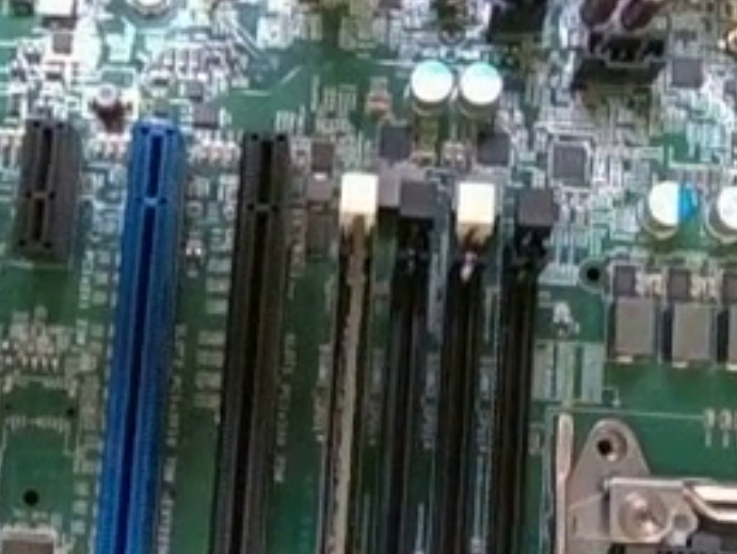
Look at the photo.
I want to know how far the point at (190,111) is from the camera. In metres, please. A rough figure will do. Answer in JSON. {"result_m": 0.22}
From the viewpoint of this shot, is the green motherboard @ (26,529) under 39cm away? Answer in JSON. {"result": true}
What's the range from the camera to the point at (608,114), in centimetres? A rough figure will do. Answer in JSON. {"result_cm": 22}
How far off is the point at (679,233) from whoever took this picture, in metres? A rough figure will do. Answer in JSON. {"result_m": 0.21}
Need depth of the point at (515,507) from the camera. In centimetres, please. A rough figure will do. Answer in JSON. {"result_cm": 20}
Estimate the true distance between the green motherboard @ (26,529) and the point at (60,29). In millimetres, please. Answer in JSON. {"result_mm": 97}
